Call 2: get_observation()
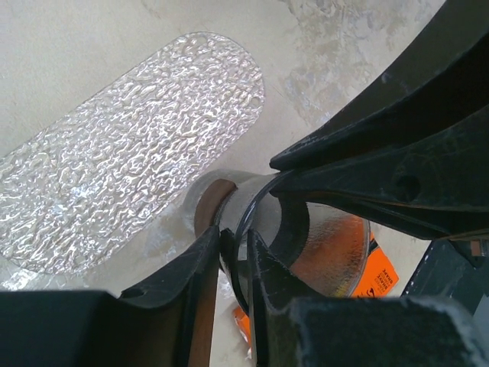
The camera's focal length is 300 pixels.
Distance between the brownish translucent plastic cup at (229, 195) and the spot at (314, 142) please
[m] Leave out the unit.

0.060

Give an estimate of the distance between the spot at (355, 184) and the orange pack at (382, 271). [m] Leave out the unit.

0.277

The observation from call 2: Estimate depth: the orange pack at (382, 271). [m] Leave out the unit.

0.337

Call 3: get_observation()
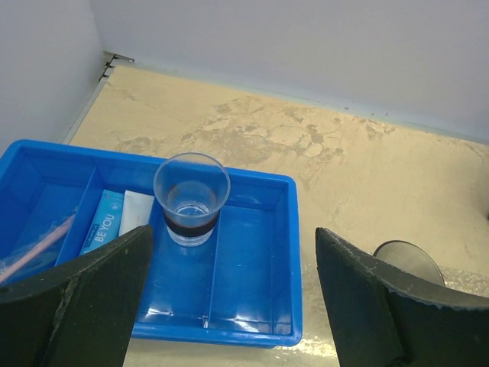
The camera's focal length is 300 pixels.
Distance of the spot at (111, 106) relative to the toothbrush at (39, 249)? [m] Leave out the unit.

0.286

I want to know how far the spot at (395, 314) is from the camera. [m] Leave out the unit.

0.070

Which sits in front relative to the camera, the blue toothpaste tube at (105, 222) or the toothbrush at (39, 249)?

toothbrush

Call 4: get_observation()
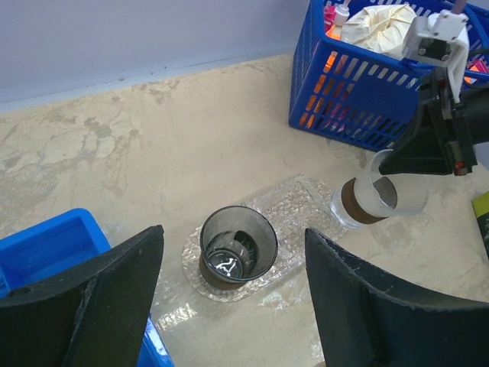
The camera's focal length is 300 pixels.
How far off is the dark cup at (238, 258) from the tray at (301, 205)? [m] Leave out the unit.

0.159

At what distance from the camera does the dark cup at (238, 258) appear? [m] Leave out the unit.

0.381

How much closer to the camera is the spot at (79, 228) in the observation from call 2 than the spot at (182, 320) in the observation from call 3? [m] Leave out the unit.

0.099

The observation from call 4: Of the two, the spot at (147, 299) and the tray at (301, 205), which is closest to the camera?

spot at (147, 299)

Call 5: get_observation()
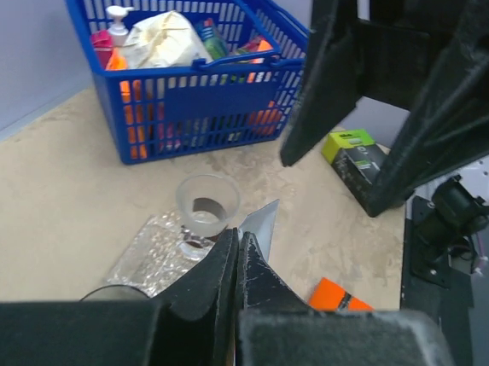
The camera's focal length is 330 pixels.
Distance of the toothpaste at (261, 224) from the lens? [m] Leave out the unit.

0.156

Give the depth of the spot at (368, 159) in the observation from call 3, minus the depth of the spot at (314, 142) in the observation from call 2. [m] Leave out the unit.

0.419

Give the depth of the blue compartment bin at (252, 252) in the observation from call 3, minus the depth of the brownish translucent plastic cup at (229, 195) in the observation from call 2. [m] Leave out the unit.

0.244

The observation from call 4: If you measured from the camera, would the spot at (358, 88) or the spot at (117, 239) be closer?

spot at (117, 239)

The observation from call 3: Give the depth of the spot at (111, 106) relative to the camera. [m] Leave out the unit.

0.513

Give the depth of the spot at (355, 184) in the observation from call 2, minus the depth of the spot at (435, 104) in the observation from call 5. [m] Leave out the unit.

-0.030

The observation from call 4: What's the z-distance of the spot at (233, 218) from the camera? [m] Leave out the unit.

0.340

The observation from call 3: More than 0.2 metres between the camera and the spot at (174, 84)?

yep

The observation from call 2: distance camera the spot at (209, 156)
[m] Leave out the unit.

0.302

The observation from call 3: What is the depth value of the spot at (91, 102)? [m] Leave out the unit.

0.526

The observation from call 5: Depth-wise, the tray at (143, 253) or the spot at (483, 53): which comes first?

spot at (483, 53)

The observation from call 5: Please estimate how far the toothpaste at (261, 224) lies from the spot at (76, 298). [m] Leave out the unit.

0.366

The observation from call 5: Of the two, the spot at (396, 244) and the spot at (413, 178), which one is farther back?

spot at (396, 244)

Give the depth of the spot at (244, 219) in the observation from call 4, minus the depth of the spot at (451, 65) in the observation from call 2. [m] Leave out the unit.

0.263

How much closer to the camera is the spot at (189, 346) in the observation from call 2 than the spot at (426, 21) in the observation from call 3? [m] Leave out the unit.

0.418

